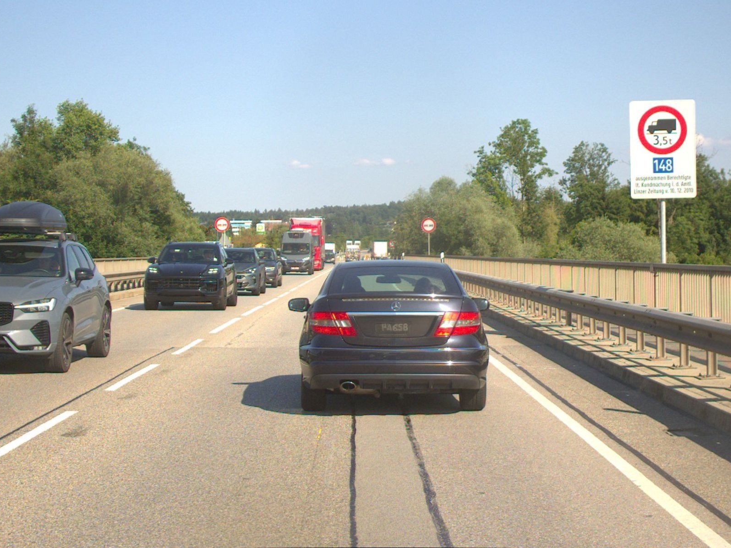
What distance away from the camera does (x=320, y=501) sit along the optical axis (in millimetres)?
9561

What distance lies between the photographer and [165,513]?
9.12m

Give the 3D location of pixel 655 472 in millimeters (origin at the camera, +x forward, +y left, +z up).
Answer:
(10774, -1994, -1357)

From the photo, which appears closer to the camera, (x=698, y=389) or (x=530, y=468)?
(x=530, y=468)

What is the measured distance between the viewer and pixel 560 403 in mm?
15589

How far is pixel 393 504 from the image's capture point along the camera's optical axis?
9501 mm

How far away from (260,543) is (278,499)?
4.83ft

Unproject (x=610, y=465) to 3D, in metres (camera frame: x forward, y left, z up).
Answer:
(11.08, -1.73, -1.34)

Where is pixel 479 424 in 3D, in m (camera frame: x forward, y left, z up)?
(13.79, -1.01, -1.31)

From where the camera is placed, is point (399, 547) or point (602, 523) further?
point (602, 523)

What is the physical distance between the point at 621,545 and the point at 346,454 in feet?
12.4

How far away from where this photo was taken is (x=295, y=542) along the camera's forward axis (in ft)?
26.8

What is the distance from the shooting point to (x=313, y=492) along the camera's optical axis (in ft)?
32.3

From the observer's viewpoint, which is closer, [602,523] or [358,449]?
[602,523]

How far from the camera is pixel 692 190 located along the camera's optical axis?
79.3 ft

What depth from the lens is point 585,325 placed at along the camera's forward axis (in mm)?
26339

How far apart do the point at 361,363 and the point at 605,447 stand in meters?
2.14

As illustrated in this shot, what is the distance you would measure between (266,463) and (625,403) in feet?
18.1

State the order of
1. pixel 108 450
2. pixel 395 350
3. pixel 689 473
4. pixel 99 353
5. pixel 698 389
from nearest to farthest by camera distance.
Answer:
pixel 689 473
pixel 108 450
pixel 395 350
pixel 698 389
pixel 99 353

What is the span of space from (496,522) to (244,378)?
391 inches

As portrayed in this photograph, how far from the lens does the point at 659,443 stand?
12.4 m

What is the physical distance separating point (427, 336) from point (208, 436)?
1.98 m

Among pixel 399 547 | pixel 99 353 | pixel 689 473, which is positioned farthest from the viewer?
pixel 99 353
